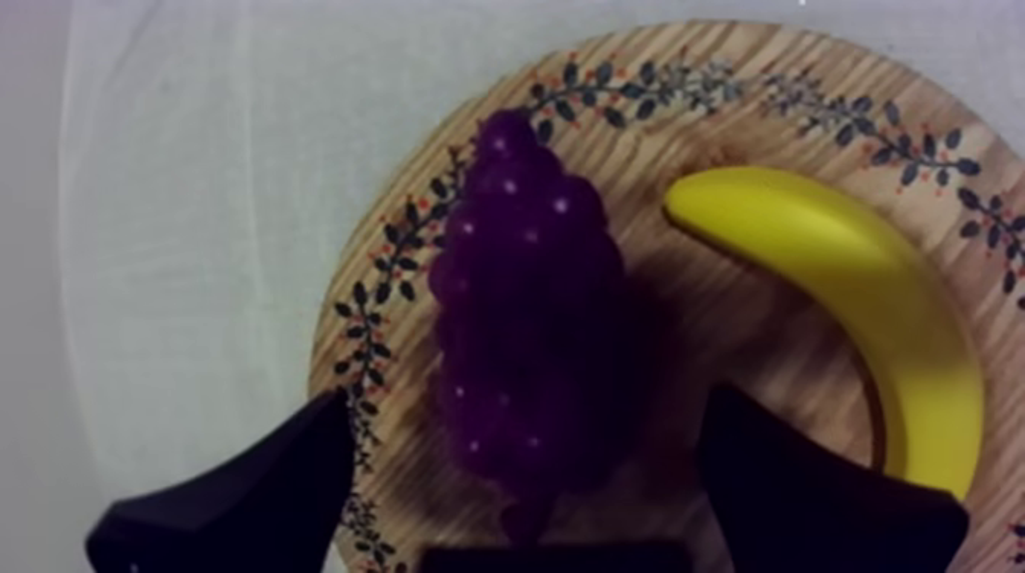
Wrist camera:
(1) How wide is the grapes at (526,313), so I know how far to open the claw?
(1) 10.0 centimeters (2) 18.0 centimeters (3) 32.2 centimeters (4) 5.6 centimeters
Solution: (4)
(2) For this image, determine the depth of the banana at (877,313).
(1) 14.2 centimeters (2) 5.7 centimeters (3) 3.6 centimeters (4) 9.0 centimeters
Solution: (1)
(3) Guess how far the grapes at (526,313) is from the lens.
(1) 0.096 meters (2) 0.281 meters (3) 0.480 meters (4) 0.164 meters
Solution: (4)
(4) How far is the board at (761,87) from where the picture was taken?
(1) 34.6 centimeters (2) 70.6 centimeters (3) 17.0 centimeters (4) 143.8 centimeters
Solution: (3)
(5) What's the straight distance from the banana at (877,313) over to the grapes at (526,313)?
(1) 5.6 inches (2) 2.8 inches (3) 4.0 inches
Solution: (3)
